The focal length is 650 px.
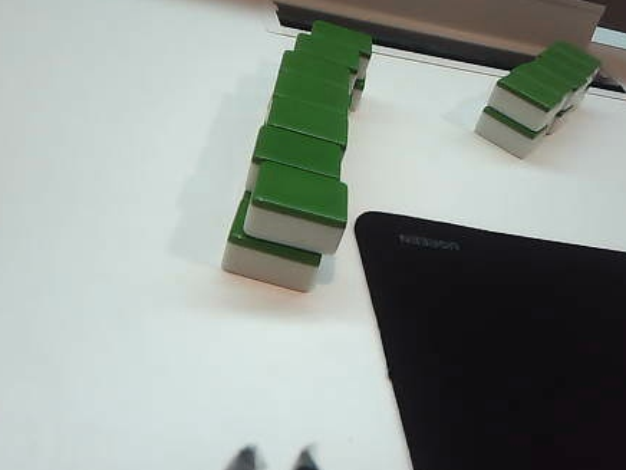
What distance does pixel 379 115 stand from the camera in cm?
47.6

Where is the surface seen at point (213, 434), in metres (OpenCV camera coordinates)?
(-0.036, 0.072, 0.240)

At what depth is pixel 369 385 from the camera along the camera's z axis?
0.277 metres

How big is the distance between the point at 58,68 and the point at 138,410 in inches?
9.82

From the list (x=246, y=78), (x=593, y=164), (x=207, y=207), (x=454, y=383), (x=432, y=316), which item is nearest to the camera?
(x=454, y=383)

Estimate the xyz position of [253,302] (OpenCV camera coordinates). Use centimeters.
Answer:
(-2.7, 3.0, 29.6)

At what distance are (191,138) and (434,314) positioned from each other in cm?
17.4

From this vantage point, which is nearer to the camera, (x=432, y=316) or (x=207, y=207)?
(x=432, y=316)

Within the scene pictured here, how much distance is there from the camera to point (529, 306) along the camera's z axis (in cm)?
34.3

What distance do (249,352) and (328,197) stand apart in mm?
78

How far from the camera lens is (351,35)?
0.459 m

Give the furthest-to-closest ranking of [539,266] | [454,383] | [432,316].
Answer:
1. [539,266]
2. [432,316]
3. [454,383]

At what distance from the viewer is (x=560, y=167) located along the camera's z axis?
49.3 cm

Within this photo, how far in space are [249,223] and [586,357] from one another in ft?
0.594

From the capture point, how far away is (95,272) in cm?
28.5

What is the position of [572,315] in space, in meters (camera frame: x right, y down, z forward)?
(0.139, 0.043, 0.348)

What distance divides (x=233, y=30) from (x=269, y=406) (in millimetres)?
352

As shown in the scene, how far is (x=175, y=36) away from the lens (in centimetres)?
48.1

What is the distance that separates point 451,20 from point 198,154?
0.410m

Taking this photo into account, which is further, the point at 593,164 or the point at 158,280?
the point at 593,164

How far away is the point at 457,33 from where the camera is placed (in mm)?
676

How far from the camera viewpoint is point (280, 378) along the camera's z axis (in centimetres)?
26.7
